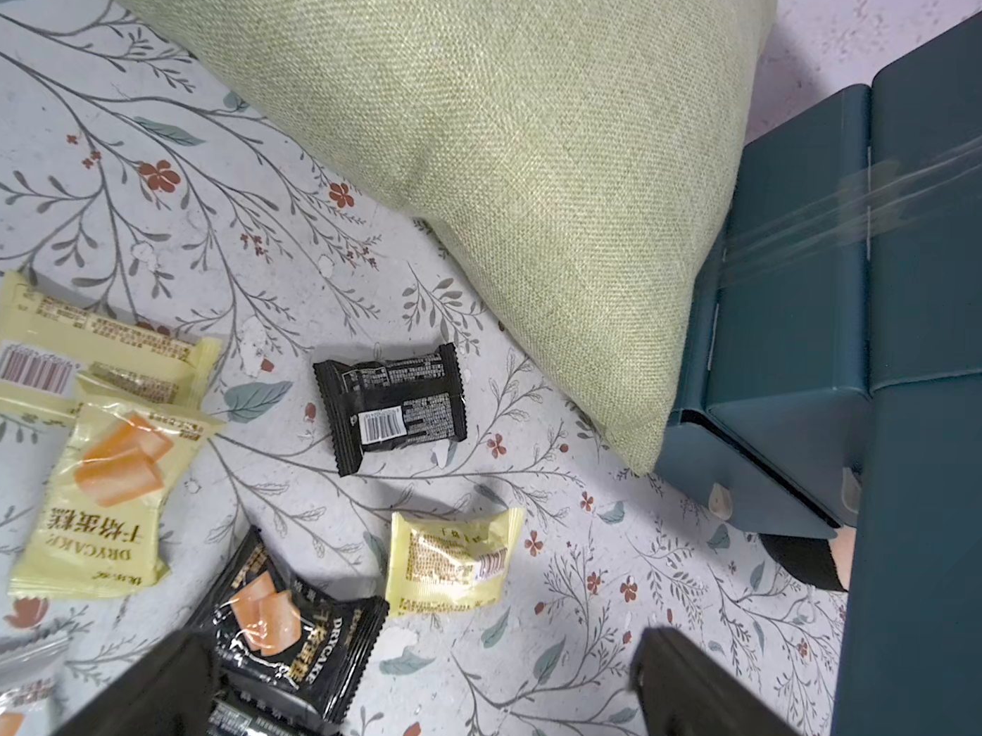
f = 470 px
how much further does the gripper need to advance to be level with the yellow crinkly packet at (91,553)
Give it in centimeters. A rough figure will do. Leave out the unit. 6
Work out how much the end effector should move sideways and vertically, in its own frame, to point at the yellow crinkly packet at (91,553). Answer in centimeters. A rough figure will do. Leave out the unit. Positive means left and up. 12, -4
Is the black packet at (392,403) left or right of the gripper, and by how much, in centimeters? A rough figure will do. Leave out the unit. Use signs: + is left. 2
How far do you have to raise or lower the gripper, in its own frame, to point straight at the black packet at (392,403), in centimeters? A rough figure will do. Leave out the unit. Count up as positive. -3
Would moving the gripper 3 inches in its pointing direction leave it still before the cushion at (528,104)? Yes.
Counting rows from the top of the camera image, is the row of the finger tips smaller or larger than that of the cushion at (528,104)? Larger.
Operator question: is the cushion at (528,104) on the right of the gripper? Yes.
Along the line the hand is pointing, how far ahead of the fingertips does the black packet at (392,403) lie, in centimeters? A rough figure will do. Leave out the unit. 15
